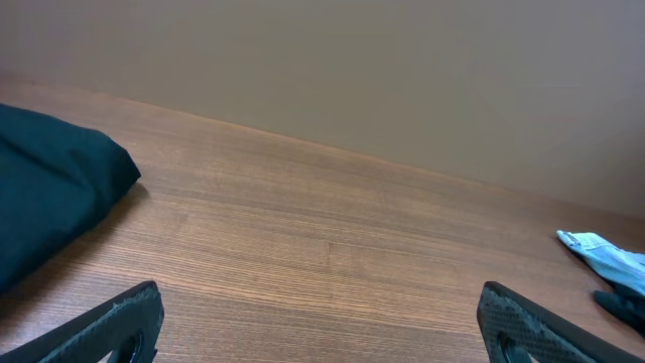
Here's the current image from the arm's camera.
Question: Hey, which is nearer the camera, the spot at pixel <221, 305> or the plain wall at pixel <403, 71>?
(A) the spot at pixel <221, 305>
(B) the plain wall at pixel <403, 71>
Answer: A

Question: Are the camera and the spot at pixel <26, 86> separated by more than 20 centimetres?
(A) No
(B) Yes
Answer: B

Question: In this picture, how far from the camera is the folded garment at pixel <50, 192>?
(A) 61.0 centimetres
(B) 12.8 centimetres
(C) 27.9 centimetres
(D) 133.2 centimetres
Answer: C

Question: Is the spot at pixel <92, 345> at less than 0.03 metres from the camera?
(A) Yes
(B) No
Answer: B

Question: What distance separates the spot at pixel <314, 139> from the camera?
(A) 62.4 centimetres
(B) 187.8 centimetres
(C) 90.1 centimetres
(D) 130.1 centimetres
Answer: A

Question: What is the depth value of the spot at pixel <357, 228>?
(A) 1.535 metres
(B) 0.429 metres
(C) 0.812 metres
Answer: B

